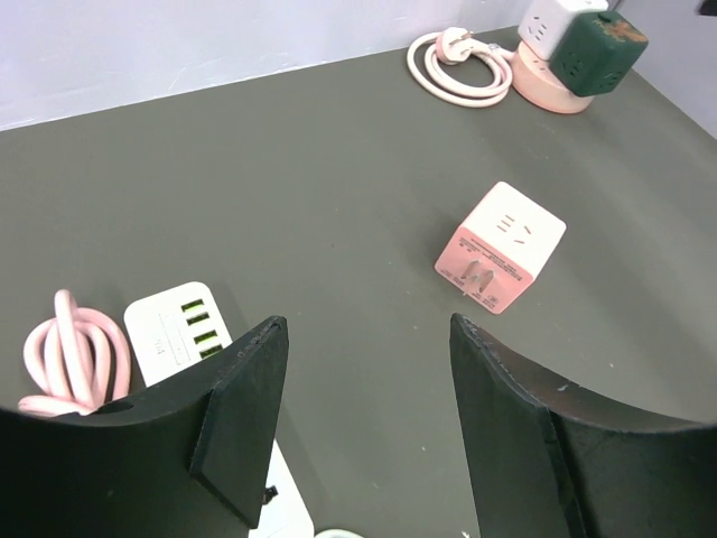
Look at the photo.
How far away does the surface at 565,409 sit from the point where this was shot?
The surface at 565,409 is at a depth of 71 mm.
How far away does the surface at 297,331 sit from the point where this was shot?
The surface at 297,331 is at a depth of 293 mm.
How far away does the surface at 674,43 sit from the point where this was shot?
The surface at 674,43 is at a depth of 552 mm.
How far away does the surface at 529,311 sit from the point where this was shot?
The surface at 529,311 is at a depth of 336 mm.
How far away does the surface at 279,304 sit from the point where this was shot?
The surface at 279,304 is at a depth of 300 mm.
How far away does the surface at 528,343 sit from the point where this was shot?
The surface at 528,343 is at a depth of 321 mm.
